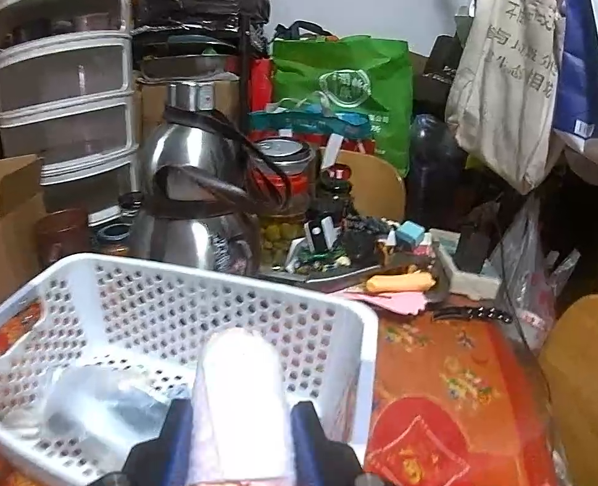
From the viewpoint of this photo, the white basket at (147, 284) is 13.4 in away.
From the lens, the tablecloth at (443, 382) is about 15.6 in away.
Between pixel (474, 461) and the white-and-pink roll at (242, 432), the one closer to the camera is the white-and-pink roll at (242, 432).
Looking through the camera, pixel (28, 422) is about 10.1 in away.
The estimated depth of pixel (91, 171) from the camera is 20.3 in.
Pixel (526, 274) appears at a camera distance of 26.6 in.
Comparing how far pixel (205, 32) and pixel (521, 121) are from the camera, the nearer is pixel (521, 121).
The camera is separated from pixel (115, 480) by 2.4 in.
